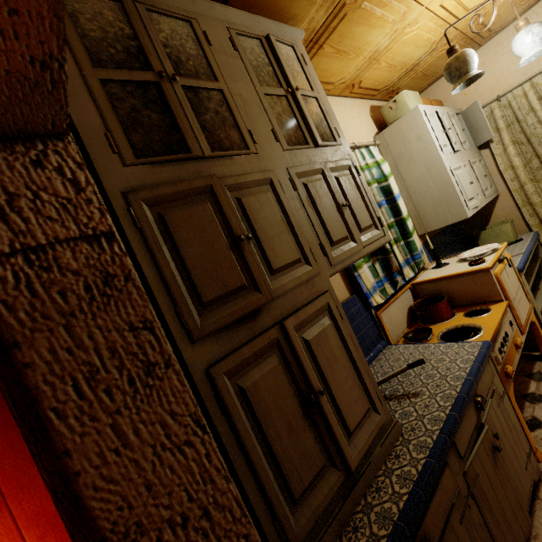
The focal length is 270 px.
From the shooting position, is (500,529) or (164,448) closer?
(164,448)

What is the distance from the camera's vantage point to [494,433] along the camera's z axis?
1314 millimetres

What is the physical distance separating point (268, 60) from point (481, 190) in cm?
272

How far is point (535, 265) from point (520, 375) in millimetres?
1385

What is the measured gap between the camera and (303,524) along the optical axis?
82 cm

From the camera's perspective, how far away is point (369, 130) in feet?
9.22

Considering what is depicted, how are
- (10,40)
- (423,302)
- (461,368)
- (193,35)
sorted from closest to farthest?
1. (10,40)
2. (193,35)
3. (461,368)
4. (423,302)

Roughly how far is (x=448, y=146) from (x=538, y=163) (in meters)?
1.20

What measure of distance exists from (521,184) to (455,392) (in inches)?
119

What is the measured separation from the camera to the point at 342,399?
1016mm

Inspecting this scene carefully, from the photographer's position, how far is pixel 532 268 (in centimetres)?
291

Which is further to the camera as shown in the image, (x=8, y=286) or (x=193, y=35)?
(x=193, y=35)

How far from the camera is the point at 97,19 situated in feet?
2.86

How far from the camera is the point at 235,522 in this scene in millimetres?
566

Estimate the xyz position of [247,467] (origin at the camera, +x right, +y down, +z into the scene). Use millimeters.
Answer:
(-67, 565, 781)

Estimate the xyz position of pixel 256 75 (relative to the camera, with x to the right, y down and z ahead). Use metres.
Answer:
(-0.07, -0.90, 1.25)

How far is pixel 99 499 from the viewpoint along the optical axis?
46cm

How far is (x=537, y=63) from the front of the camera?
2.72 m

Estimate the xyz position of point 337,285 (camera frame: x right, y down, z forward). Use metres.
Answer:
(0.48, 0.11, 1.94)

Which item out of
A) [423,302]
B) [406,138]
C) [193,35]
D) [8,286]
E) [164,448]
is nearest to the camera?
[8,286]

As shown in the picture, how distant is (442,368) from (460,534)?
2.23 ft

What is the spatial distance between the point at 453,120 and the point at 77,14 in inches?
133

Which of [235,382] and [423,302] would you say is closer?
[235,382]
